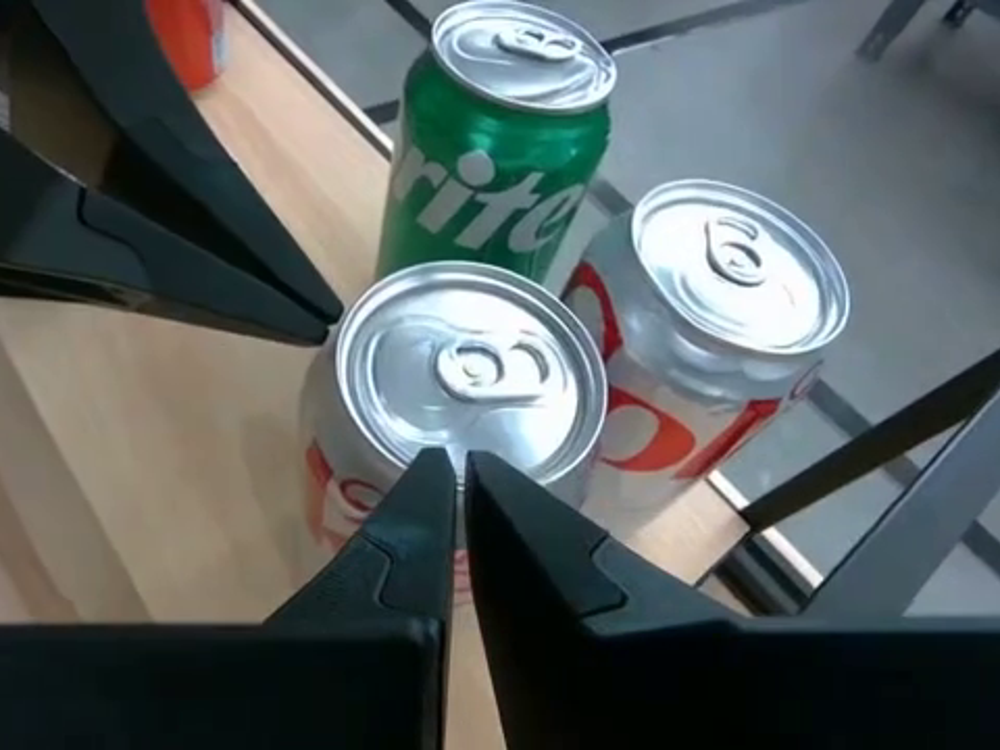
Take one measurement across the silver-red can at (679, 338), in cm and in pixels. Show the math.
Physical size ≈ 6.1 cm
Edge pixels: (597, 237), (756, 432)
Size in the image = √((756 - 597)² + (432 - 237)²) = 252 px
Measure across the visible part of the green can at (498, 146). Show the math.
Physical size ≈ 6.0 cm
Edge pixels: (401, 131), (598, 163)
Size in the image = √((598 - 401)² + (163 - 131)²) = 200 px
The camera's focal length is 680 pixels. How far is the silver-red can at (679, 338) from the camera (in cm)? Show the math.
Depth = focal length · physical size / size in the image = 680 · 6.1 / 252 = 16.5 cm
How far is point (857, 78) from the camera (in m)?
2.200
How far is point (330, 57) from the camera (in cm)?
188.4
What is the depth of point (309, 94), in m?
0.368
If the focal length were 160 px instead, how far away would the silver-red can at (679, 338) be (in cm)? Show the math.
Depth = focal length · physical size / size in the image = 160 · 6.1 / 252 = 3.9 cm
